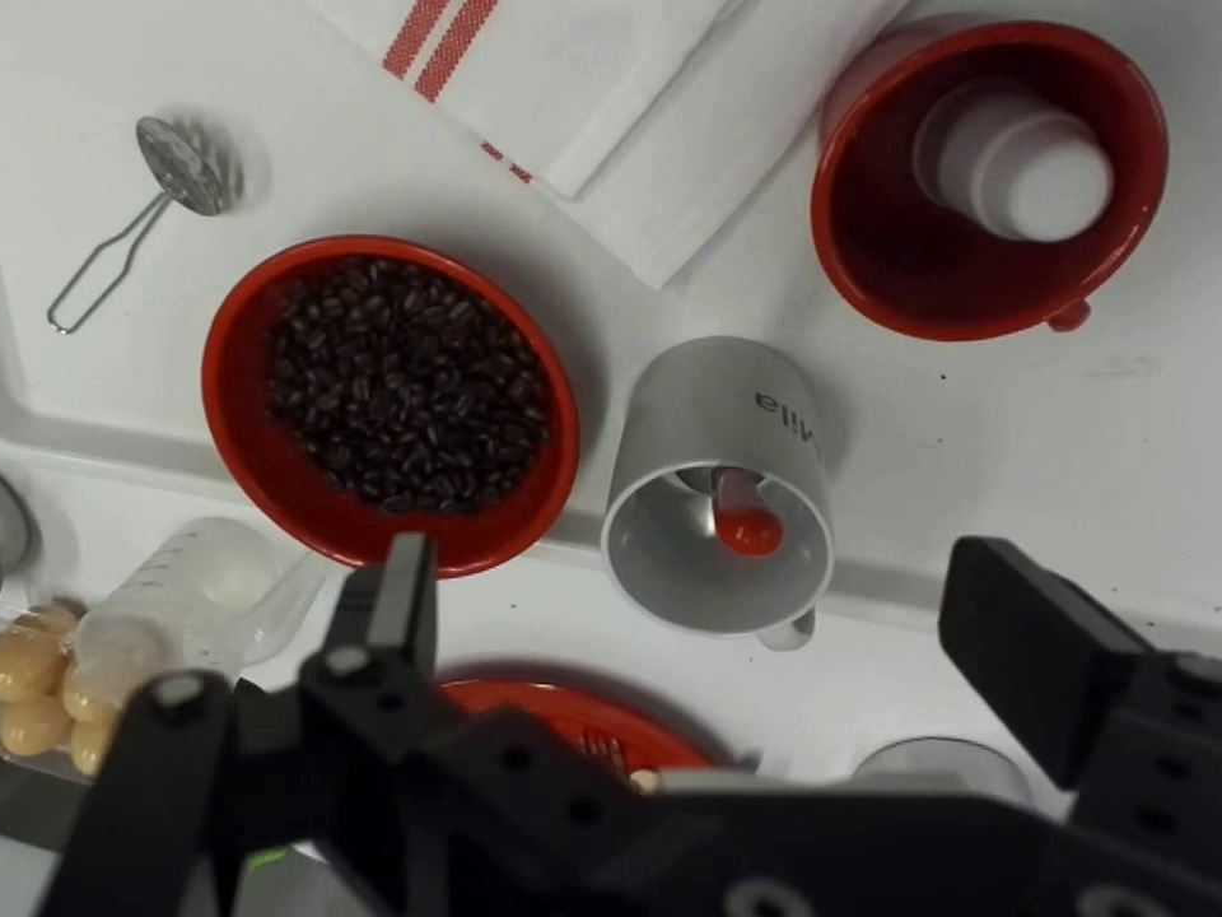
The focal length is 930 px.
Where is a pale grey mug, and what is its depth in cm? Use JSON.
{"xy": [721, 405], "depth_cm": 34.6}
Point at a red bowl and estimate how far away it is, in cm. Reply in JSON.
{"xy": [320, 513], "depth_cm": 43.7}
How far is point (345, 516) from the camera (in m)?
0.442
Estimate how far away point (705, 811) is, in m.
0.092
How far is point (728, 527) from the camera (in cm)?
32.5
